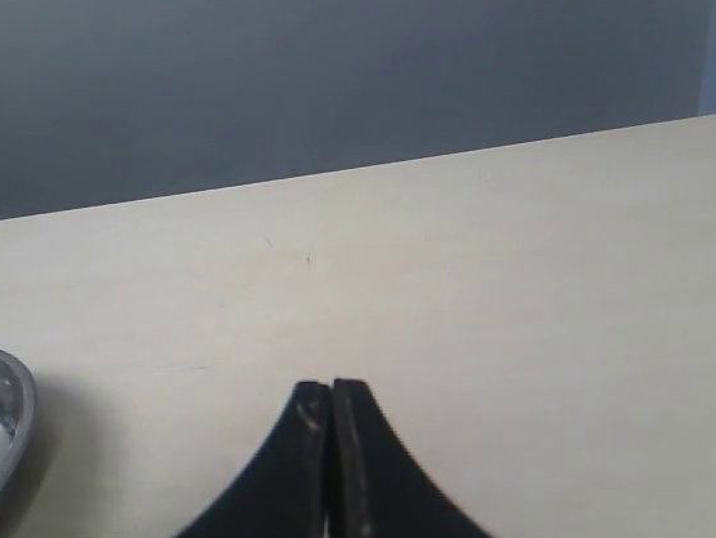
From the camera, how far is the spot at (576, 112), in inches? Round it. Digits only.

37

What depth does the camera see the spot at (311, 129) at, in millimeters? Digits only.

930

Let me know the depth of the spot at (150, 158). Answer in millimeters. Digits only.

939

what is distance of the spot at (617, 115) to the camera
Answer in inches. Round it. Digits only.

37

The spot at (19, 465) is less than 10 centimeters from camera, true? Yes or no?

No.

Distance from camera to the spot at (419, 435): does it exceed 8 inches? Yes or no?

Yes.

